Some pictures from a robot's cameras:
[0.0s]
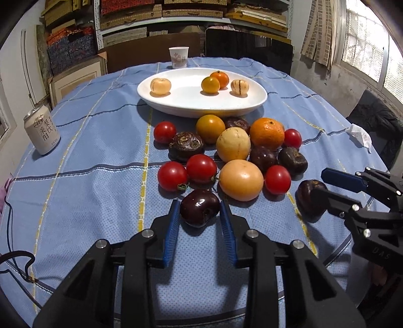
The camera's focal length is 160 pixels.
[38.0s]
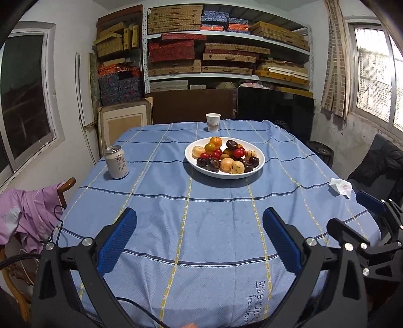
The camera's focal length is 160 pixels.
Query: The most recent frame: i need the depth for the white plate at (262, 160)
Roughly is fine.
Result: Approx. 46 cm.
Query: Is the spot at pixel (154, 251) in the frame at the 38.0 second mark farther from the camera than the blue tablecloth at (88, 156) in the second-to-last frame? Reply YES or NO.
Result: YES.
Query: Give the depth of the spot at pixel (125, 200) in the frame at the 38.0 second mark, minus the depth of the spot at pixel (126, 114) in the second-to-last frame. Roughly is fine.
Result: 10 cm.
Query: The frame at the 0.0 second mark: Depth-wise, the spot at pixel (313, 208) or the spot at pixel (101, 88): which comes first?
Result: The spot at pixel (313, 208).
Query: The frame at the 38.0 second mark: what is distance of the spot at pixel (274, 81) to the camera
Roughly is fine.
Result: Approx. 137 cm.
